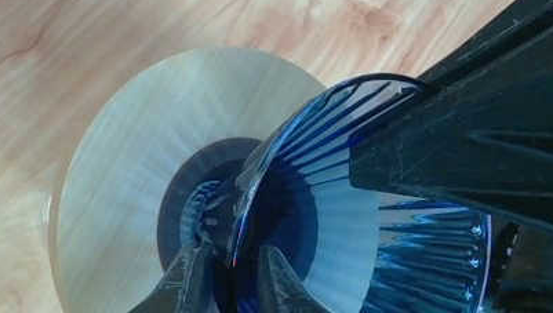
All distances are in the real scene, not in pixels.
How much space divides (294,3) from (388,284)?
24.2 cm

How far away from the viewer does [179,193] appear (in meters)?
0.180

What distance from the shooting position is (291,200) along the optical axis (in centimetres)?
18.6

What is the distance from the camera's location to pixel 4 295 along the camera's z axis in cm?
28.3

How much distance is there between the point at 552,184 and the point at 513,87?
0.036 meters

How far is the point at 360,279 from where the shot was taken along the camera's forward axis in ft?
0.644

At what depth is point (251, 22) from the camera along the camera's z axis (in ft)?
1.222

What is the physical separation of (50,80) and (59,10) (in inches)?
1.48

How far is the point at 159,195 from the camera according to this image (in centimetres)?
17.6

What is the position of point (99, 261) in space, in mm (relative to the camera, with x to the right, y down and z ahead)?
(-51, 30, 166)

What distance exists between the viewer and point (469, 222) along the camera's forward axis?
18.8cm

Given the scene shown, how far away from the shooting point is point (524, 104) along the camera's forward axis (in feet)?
0.479

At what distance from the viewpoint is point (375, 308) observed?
0.196 meters

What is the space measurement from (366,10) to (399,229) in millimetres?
264

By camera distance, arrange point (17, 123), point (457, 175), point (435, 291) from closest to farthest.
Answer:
1. point (457, 175)
2. point (435, 291)
3. point (17, 123)

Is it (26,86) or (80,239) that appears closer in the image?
(80,239)

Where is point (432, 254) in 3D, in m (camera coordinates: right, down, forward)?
(0.049, 0.031, 0.193)

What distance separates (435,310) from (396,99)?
2.74 inches

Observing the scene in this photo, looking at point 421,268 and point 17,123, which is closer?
point 421,268

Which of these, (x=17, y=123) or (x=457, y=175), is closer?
(x=457, y=175)

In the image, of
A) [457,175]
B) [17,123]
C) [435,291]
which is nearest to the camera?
[457,175]

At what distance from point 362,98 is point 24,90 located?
0.198m

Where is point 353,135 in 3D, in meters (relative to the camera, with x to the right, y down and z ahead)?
(0.022, -0.006, 0.175)
